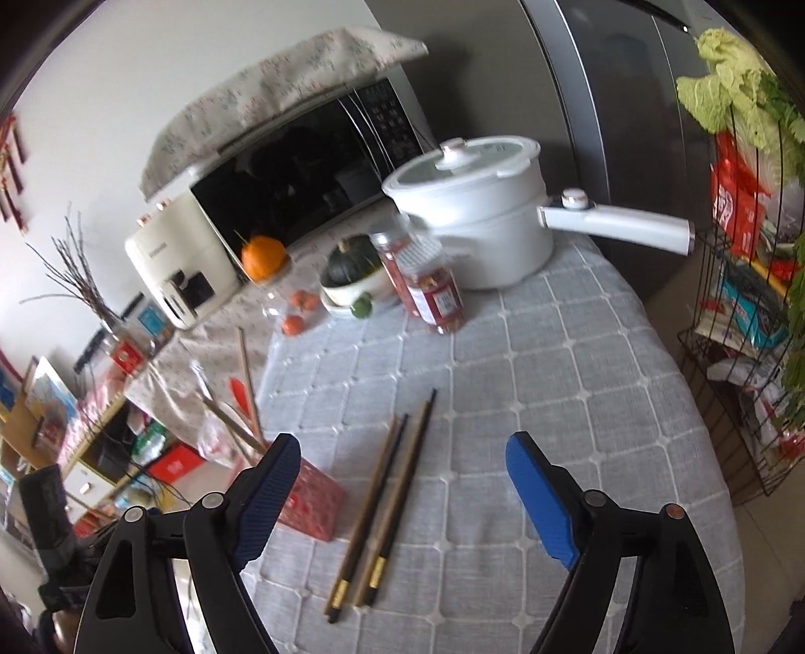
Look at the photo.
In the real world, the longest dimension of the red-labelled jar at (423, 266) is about 12.9cm.
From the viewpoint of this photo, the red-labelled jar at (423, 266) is 33.7cm away.
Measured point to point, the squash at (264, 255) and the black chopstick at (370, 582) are 47.5cm apart.
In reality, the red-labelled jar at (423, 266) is 5.4cm wide.
